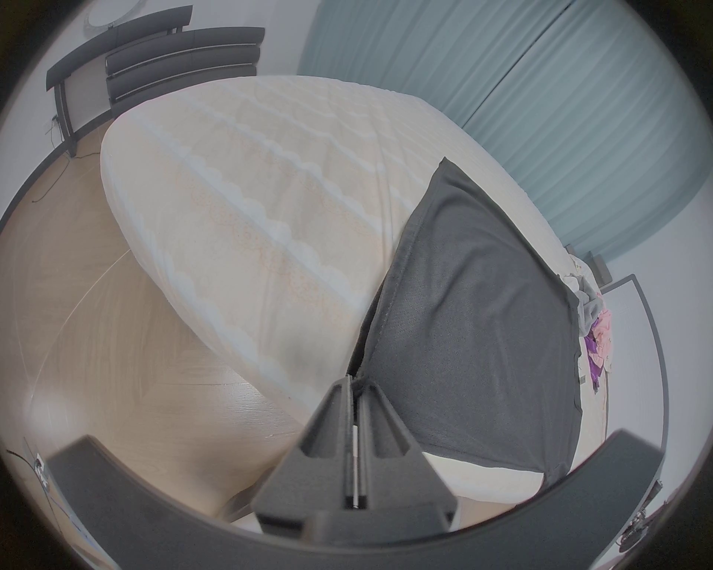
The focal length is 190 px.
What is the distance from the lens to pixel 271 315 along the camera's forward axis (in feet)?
0.387

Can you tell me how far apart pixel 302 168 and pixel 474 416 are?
283 mm

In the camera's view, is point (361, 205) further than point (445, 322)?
Yes

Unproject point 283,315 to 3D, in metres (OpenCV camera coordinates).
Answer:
(-0.046, 0.020, 0.120)

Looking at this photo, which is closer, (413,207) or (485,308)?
(485,308)

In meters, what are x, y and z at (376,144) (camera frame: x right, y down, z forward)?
(0.032, -0.212, 0.254)

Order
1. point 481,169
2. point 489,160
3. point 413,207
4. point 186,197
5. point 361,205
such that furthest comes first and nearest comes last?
point 489,160
point 481,169
point 413,207
point 361,205
point 186,197

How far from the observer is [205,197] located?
0.402 ft

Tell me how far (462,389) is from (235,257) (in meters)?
0.204

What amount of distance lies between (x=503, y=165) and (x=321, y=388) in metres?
1.747

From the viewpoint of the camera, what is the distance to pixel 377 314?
5.37 inches

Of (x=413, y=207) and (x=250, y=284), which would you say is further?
(x=413, y=207)

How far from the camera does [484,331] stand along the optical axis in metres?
0.175

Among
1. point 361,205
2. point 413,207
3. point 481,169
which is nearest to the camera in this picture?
point 361,205

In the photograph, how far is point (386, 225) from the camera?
0.606 ft

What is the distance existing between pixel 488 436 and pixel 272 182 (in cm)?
30.4

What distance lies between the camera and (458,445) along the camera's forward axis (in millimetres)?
118

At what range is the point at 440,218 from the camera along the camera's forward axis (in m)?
0.229

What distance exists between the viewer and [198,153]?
132mm

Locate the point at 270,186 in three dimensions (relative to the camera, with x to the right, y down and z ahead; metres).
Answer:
(-0.073, -0.086, 0.149)

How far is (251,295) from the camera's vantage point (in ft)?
0.385

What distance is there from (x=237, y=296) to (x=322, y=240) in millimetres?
75

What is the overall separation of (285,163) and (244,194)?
59 millimetres
